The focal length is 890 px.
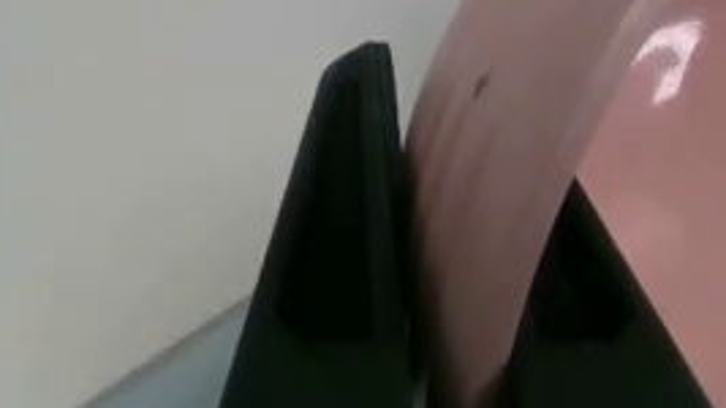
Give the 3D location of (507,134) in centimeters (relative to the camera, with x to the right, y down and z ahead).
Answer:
(1.4, -0.7, 8.5)

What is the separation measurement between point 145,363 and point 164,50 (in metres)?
0.130

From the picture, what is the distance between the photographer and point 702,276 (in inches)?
6.41

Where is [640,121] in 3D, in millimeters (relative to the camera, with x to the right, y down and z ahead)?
(48, -14, 154)

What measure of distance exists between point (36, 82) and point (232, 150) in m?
0.079

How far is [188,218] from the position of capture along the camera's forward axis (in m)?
0.326

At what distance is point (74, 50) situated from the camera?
34.8 cm

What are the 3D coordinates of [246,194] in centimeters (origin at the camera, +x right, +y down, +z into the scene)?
(-4.4, -0.4, 33.7)

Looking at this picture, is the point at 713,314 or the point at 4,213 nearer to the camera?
the point at 713,314

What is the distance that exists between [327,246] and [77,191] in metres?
0.247

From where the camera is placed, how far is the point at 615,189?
0.511ft

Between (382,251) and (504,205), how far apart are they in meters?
0.014

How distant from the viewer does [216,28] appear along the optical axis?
1.218ft

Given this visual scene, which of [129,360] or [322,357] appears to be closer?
[322,357]

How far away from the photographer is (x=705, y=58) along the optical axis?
0.153 metres

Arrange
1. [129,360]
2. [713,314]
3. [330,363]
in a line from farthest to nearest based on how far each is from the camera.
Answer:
[129,360] → [713,314] → [330,363]

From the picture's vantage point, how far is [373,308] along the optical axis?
8.6 cm

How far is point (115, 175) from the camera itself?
32.7 centimetres

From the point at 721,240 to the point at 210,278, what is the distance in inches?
7.69

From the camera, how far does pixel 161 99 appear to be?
1.140 ft

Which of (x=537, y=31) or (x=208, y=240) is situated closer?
(x=537, y=31)

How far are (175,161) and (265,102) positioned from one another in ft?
0.153

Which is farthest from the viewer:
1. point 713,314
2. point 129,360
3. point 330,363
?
point 129,360
